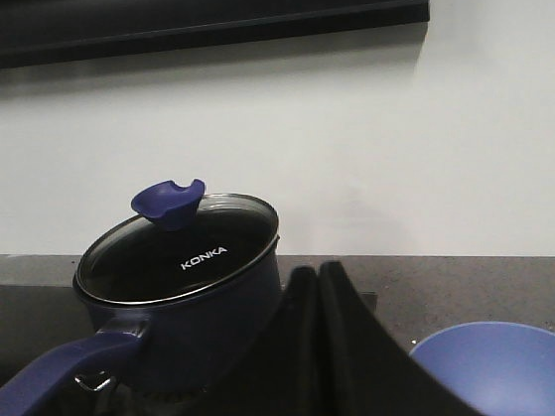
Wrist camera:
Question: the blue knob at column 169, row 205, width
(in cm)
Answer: 5.5 centimetres

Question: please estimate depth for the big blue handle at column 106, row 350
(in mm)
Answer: 314 millimetres

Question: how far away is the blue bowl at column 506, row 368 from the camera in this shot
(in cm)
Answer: 39.3 centimetres

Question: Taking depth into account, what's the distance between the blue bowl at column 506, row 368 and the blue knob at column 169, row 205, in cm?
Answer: 30.5 centimetres

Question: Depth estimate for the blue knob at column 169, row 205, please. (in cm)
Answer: 40.6 centimetres

